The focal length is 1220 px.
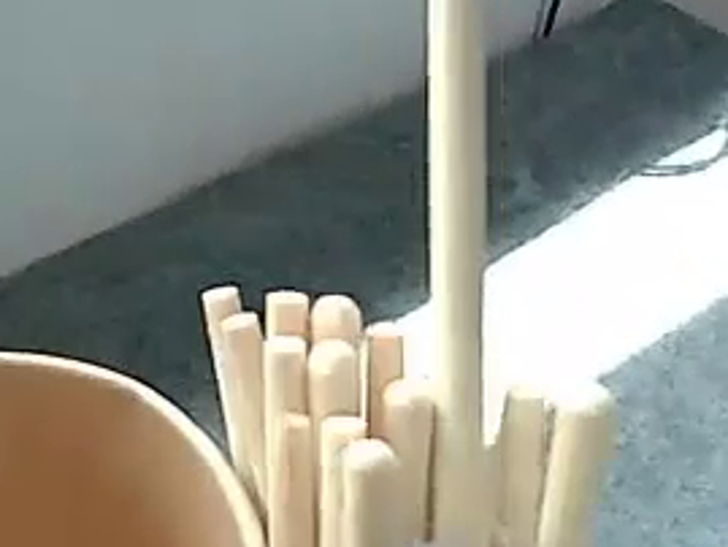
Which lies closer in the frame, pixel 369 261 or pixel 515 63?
pixel 369 261

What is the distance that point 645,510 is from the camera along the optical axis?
386 millimetres

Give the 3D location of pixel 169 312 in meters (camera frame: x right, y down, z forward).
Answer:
(-0.071, 0.014, 0.441)

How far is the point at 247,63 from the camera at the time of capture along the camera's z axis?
483mm

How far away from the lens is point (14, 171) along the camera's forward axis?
16.92 inches

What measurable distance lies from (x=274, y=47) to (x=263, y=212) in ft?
0.21

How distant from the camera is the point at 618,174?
522mm

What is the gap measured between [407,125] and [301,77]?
5.6 centimetres

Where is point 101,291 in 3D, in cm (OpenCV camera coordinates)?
(-9.6, 0.6, 44.8)

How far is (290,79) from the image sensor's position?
1.659 feet

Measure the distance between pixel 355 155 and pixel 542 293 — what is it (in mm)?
108

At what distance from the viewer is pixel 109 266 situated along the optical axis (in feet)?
1.50

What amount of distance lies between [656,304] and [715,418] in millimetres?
57

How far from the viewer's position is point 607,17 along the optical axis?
61.5 cm

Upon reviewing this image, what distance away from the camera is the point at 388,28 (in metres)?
0.53

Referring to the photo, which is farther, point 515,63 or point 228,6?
point 515,63
